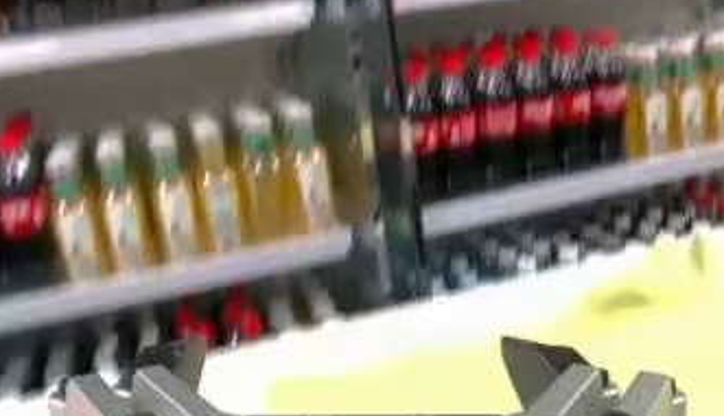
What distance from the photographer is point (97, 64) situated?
1.252 m

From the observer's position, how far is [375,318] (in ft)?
1.983

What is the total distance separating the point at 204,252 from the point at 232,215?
72 mm

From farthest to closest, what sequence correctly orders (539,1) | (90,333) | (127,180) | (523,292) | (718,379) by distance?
(539,1), (90,333), (127,180), (523,292), (718,379)

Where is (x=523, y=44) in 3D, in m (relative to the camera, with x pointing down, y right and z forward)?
(-0.274, 0.269, 1.221)

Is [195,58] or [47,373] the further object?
[195,58]

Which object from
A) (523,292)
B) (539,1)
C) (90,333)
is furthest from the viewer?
(539,1)

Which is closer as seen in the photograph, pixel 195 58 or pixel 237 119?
pixel 237 119

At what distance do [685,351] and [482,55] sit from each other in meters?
0.789

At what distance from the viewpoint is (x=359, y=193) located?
1.069 meters

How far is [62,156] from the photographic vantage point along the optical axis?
101.1cm

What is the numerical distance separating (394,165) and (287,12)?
0.277 metres

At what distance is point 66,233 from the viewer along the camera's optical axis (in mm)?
1014

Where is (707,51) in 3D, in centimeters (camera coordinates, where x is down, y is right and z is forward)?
(-27.9, 61.0, 131.0)

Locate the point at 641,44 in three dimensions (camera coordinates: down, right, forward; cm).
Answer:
(-30.0, 51.0, 134.5)

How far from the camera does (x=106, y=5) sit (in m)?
1.014

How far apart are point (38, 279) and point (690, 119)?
44.14 inches

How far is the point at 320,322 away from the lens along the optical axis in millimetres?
1202

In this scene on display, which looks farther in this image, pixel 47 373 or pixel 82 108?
pixel 82 108

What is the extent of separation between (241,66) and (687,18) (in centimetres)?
101.0

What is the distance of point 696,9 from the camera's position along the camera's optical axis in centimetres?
165.6

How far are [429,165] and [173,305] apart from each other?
0.490 m

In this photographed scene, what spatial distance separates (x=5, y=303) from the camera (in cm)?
98.9
